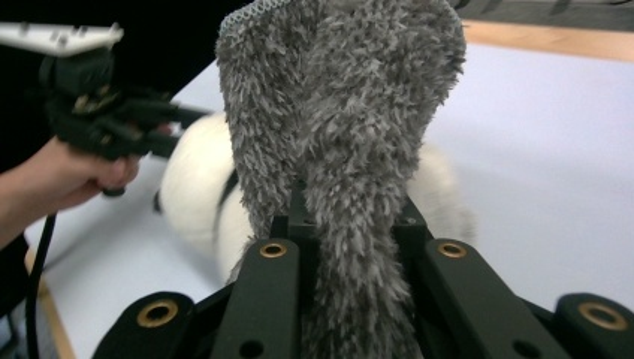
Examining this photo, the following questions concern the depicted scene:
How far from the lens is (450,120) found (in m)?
0.313

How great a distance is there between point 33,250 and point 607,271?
1.939 feet

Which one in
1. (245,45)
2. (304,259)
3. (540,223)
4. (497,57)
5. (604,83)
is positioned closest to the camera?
(304,259)

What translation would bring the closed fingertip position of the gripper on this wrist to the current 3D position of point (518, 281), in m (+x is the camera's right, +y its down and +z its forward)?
(0.127, 0.063, 0.105)

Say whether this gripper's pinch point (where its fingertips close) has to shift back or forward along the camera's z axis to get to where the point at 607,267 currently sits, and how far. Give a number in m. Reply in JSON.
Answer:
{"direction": "forward", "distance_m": 0.094}

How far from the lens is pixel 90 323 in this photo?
32.3 centimetres

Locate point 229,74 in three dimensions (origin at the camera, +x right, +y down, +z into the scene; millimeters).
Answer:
(-29, -36, 110)

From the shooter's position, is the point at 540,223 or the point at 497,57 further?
the point at 497,57

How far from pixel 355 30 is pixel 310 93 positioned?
0.070 feet

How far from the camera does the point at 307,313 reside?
7.7 centimetres

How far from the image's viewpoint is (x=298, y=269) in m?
0.067

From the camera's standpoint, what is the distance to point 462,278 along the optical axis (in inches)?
2.47

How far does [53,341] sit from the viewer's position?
32.9 centimetres

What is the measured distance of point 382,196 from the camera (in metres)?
0.079

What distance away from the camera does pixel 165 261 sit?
33.6 centimetres

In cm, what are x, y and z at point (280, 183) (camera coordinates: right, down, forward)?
(-1.2, 0.1, 10.8)

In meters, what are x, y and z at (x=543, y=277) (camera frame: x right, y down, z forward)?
(0.151, 0.065, 0.214)

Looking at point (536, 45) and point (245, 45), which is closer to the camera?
point (245, 45)

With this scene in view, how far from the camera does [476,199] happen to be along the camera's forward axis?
25.9 cm

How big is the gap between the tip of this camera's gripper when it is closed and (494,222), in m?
0.184

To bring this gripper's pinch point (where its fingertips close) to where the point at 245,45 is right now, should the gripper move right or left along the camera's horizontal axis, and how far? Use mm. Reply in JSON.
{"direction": "left", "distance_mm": 32}

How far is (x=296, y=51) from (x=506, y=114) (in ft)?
0.852

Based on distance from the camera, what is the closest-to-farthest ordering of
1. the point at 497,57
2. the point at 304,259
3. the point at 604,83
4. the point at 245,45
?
the point at 304,259 < the point at 245,45 < the point at 604,83 < the point at 497,57

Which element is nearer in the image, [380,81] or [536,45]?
[380,81]

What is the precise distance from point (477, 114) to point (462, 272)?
0.926ft

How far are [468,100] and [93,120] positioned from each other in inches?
13.46

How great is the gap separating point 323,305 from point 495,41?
1.371ft
